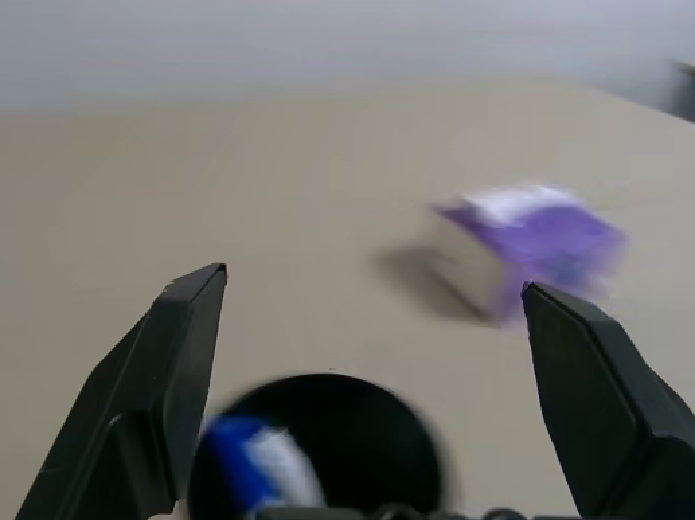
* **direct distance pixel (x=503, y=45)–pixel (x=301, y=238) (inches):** 34.5
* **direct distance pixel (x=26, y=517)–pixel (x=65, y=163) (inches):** 27.6
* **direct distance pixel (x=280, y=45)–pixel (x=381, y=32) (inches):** 8.1
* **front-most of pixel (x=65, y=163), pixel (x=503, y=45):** pixel (x=65, y=163)
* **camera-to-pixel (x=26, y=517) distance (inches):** 2.4
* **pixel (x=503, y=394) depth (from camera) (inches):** 14.0
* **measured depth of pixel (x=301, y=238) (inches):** 20.5
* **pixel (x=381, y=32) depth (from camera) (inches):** 40.9
